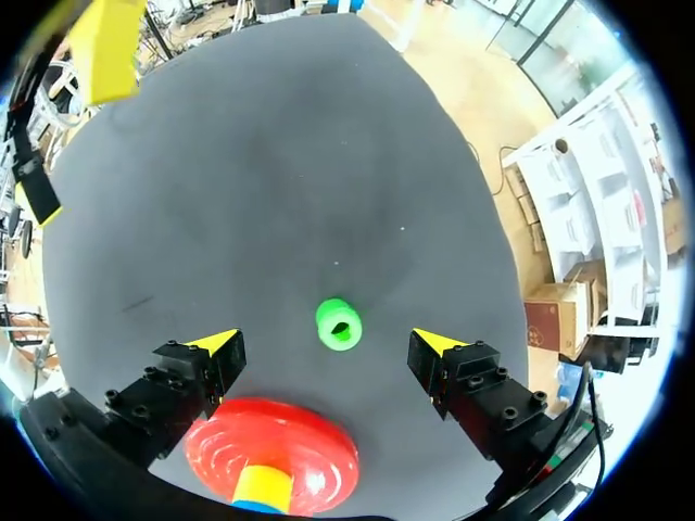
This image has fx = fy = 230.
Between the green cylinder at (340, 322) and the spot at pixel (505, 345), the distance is 18.3 centimetres.
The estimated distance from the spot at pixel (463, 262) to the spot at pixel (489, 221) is 5.3 centimetres.
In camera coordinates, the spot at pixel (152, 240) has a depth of 16.2 centimetres.
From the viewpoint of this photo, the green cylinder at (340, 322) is 12.4 centimetres away.
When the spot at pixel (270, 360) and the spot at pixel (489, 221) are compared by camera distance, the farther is the spot at pixel (489, 221).
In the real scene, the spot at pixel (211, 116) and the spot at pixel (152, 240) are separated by 13.5 centimetres, point to point.
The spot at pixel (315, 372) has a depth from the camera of 16.0 centimetres.
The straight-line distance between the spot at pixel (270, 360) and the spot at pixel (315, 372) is 3.5 centimetres.
